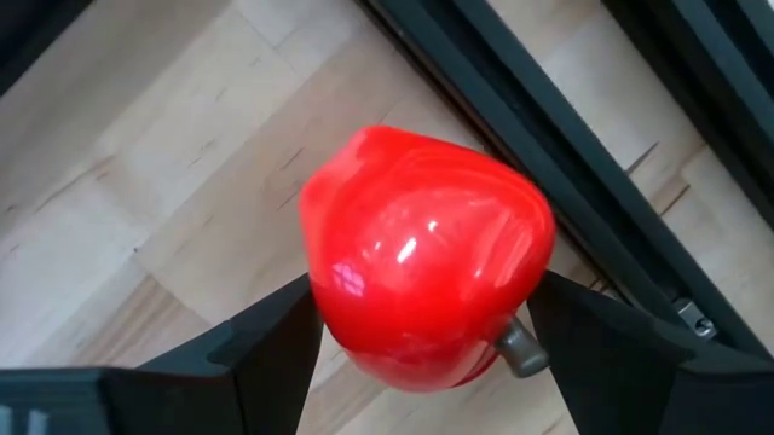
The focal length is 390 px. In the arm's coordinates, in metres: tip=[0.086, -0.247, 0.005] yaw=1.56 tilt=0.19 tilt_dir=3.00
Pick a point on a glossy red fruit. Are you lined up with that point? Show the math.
Glossy red fruit: pixel (428, 222)
Going straight down, the gripper lands at: (432, 286)
Error right in the picture ≈ -0.004 m
Error up in the picture ≈ 0.023 m
Picture right, in the arm's axes = (cos(yaw), sin(yaw)) = (cos(1.56), sin(1.56)) = (0.011, 1.000)
Picture up, in the arm's axes = (-sin(yaw), cos(yaw)) = (-1.000, 0.011)
Move = error right * picture right + error up * picture up = -0.004 * (0.011, 1.000) + 0.023 * (-1.000, 0.011) = (-0.023, -0.004) m
New position = tip + move = (0.086, -0.247) + (-0.023, -0.004) = (0.063, -0.251) m
Length of the move = sqrt((-0.023)^2 + (-0.004)^2) = 0.023 m
Lined up (within 0.02 m)? 0.023 >= 0.02, so no
